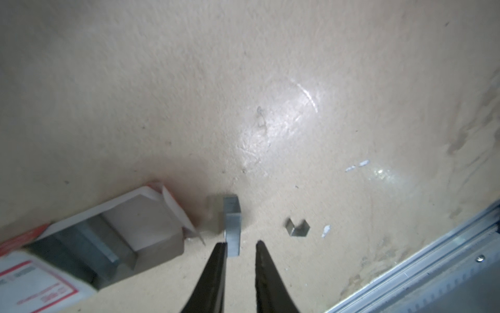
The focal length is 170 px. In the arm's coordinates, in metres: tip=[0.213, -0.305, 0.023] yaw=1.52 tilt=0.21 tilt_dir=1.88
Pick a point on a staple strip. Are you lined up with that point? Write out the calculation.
Staple strip: at (232, 225)
Going straight down, the gripper lands at: (237, 248)
Offset right in the picture ≈ -0.003 m
Offset up in the picture ≈ 0.017 m
Picture right, in the arm's axes = (cos(yaw), sin(yaw)) = (cos(1.52), sin(1.52)) = (0.051, 0.999)
Picture up, in the arm's axes = (-sin(yaw), cos(yaw)) = (-0.999, 0.051)
Move = offset right × picture right + offset up × picture up = -0.003 × (0.051, 0.999) + 0.017 × (-0.999, 0.051) = (-0.017, -0.002) m
Goal = tip + move = (0.213, -0.305) + (-0.017, -0.002) = (0.196, -0.307) m
Length of the move = √((-0.017)² + (-0.002)²) = 0.017 m
Lined up (within 0.02 m)? 0.017 < 0.02, so yes
